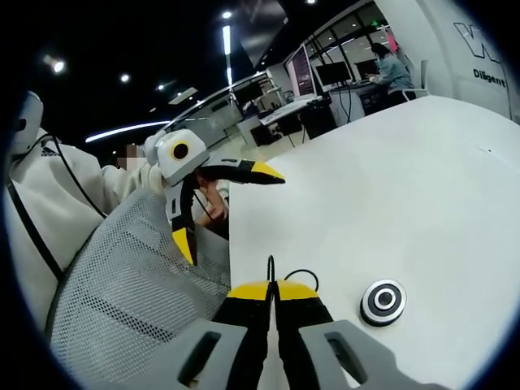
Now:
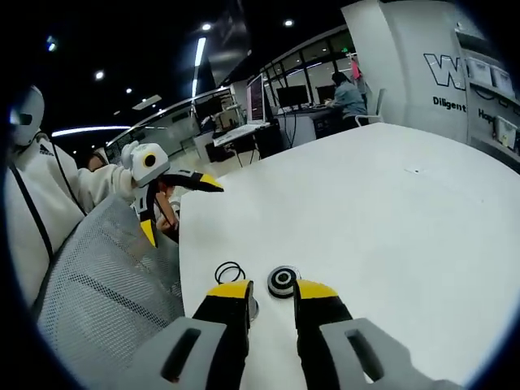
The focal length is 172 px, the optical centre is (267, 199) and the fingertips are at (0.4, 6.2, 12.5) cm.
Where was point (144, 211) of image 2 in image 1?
[177, 217]
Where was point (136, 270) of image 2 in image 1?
[166, 286]
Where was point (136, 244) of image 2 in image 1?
[169, 250]
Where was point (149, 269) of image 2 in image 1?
[182, 282]
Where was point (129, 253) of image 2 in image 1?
[158, 263]
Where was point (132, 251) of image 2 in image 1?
[163, 260]
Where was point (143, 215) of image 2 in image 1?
[176, 222]
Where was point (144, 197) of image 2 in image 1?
[177, 199]
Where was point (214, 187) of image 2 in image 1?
[271, 178]
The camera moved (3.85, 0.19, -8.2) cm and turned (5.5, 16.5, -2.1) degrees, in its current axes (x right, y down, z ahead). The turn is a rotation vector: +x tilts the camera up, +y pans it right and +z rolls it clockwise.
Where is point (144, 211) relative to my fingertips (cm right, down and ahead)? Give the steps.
Same point in image 1: (177, 217)
Lens distortion: too large to triangulate
Estimated depth ≈ 23.5 cm
Right of the camera ≈ -20.7 cm
Down from the camera ≈ 2.0 cm
From the fingertips = (right, down, depth) - fingertips = (-20.7, 2.0, 23.5) - (0.4, 6.2, 12.5) = (-21.1, -4.2, 11.0) cm
Is that point where the fingertips would close? no
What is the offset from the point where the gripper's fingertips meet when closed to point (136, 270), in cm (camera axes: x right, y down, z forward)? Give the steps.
Same point in image 1: (166, 286)
Lens distortion: too large to triangulate
Estimated depth ≈ 19.6 cm
Right of the camera ≈ -20.8 cm
Down from the camera ≈ 11.3 cm
From the fingertips = (right, down, depth) - fingertips = (-20.8, 11.3, 19.6) - (0.4, 6.2, 12.5) = (-21.2, 5.1, 7.1) cm
Is that point where the fingertips would close? no
